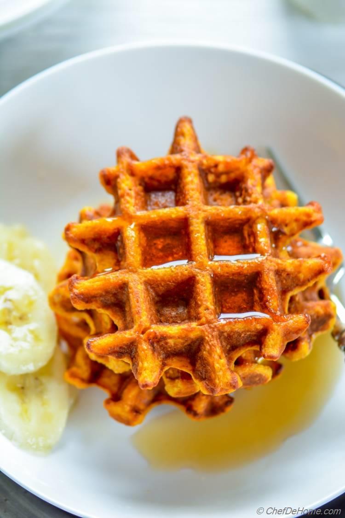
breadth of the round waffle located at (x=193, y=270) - 4.0 inches
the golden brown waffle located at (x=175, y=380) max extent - 4.1 inches
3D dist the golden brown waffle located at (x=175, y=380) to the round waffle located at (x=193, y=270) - 1.7 inches
